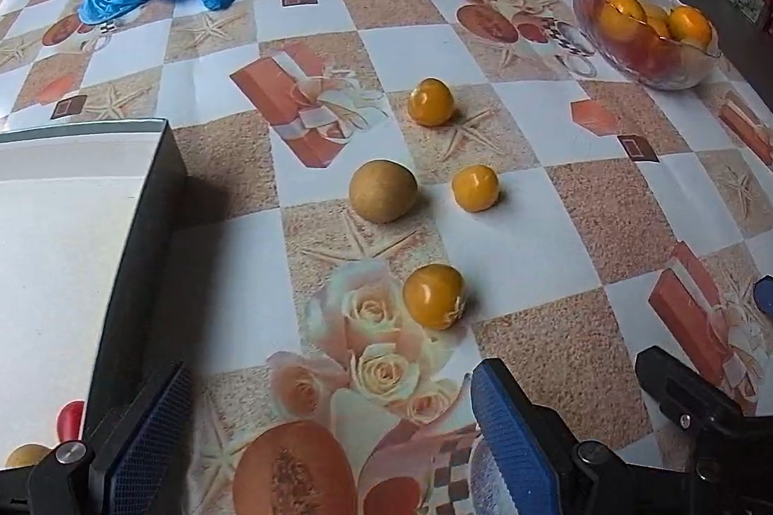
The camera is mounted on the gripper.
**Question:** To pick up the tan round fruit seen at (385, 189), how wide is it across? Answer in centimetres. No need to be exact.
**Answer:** 3 centimetres

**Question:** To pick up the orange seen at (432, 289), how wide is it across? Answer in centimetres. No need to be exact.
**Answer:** 2 centimetres

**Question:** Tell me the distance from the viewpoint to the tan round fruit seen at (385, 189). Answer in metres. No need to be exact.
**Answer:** 0.16 metres

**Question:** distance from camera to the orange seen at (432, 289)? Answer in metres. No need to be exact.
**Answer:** 0.15 metres

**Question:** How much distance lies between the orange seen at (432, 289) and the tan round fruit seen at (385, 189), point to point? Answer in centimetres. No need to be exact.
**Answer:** 4 centimetres

